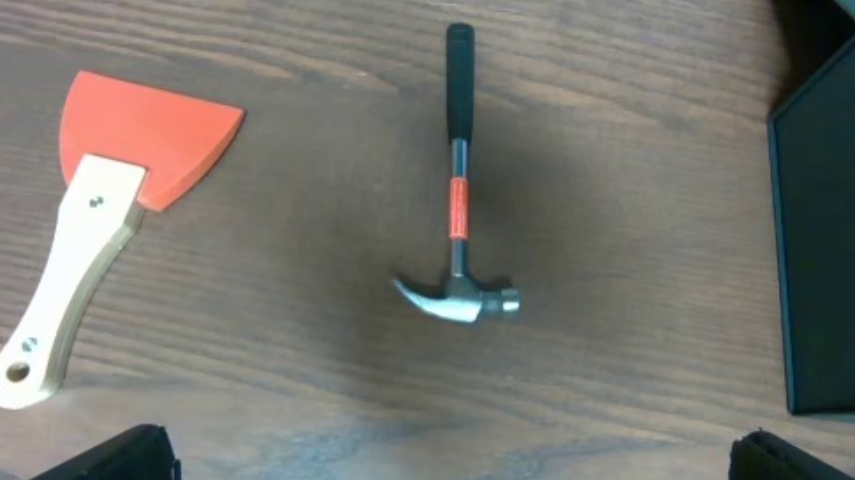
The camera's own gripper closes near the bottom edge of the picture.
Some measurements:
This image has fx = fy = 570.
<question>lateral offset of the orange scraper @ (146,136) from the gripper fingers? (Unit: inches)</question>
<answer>Left by 6.6 inches</answer>
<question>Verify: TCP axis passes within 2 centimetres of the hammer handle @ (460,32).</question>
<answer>No</answer>
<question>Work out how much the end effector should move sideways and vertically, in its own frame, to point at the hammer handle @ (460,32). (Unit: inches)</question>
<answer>Right by 0.1 inches, up by 1.7 inches</answer>
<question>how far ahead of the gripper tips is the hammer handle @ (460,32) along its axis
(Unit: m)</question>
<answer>Approx. 0.302 metres</answer>
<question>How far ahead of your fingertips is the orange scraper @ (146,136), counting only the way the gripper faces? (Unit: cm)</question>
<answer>Approx. 23.7 centimetres</answer>
